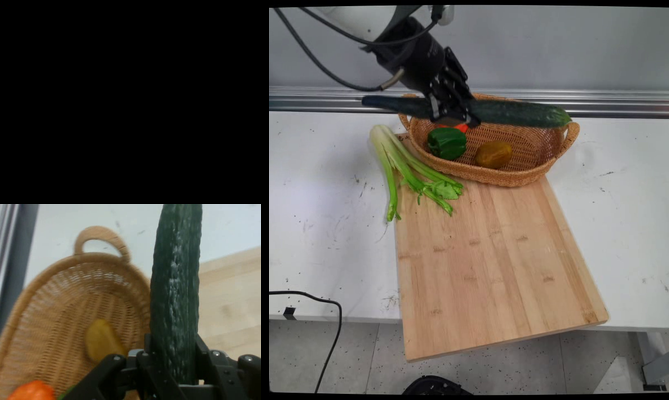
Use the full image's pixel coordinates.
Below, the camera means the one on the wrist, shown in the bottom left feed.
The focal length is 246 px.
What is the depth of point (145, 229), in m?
0.528
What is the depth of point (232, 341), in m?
0.407
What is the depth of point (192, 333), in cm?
15.1
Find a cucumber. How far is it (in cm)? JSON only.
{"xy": [176, 298], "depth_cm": 14.8}
